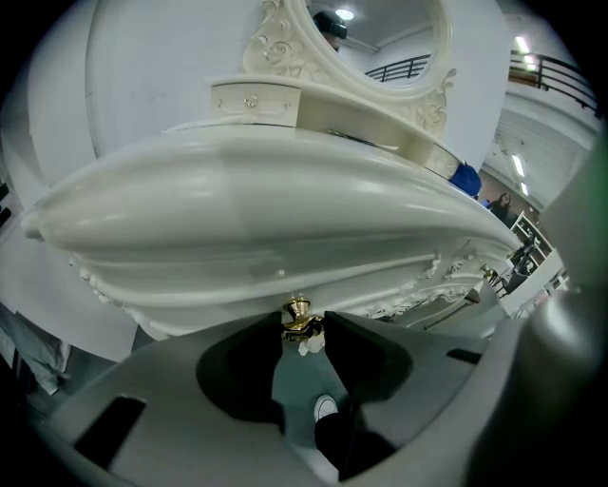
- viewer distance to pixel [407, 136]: 290 mm
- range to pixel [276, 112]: 212 mm
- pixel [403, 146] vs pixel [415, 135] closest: pixel [415, 135]
